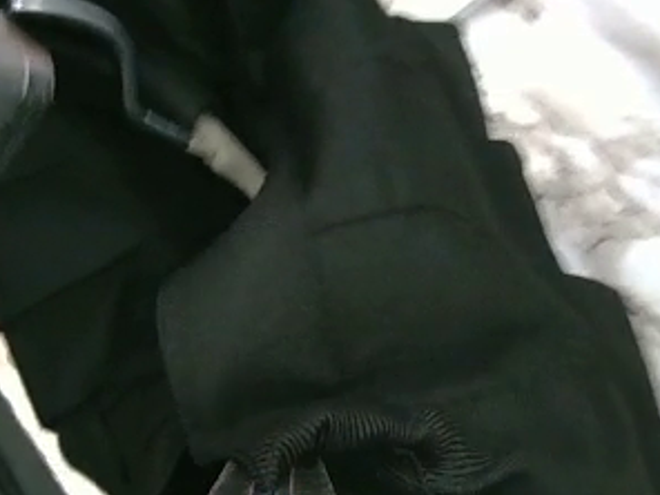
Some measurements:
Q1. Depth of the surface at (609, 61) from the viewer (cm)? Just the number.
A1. 52.9

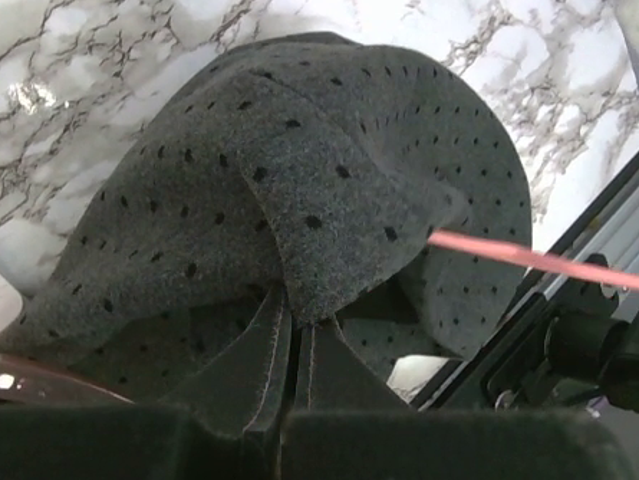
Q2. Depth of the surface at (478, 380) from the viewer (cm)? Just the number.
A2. 48.7

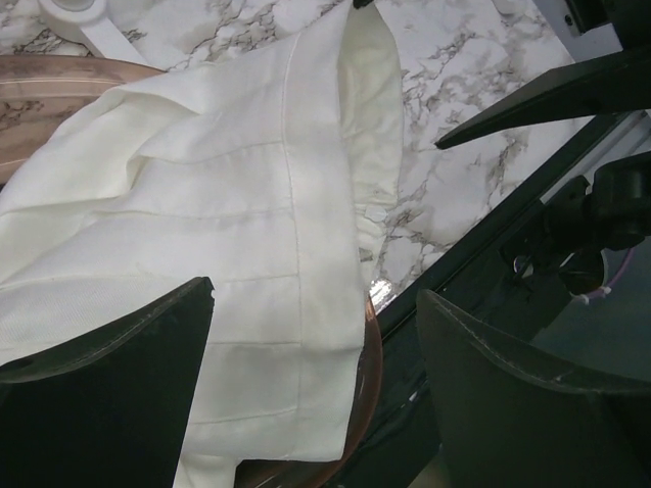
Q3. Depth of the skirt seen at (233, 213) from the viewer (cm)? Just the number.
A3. 22.3

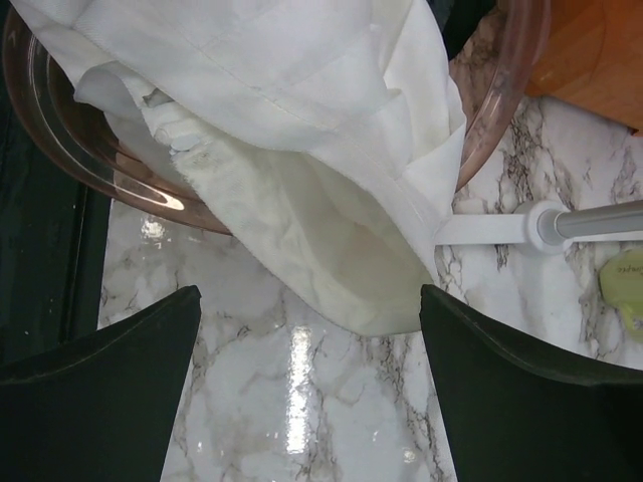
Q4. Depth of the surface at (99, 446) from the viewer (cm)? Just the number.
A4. 8.3

